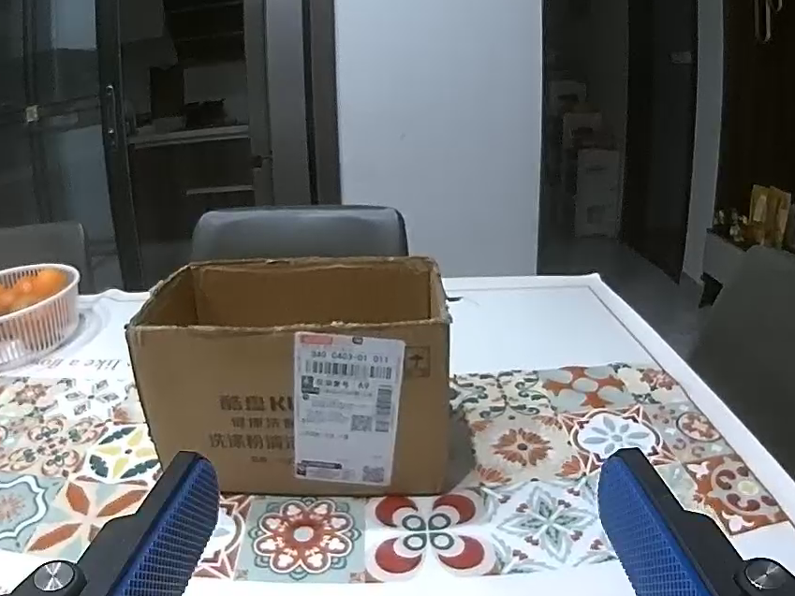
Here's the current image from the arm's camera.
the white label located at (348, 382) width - 73 millimetres.
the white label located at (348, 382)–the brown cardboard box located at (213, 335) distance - 99 millimetres.
